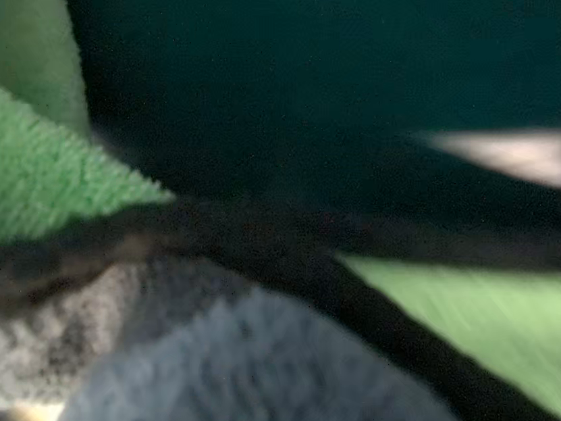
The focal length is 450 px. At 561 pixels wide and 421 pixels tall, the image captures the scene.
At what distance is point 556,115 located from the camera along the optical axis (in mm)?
89

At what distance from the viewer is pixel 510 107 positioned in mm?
90

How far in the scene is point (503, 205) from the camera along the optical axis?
10.2 cm

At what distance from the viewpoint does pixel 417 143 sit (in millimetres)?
99

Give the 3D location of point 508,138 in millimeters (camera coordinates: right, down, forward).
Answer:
(39, -13, 93)

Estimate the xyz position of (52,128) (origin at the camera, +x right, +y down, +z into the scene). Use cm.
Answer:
(-3.8, -1.3, 6.9)

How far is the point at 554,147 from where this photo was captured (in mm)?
92

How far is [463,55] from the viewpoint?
0.09 m

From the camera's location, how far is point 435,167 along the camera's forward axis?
0.10 meters

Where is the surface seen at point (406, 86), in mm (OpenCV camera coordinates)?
(22, -22, 92)

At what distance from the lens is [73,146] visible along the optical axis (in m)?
0.07

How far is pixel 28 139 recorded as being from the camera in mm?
67
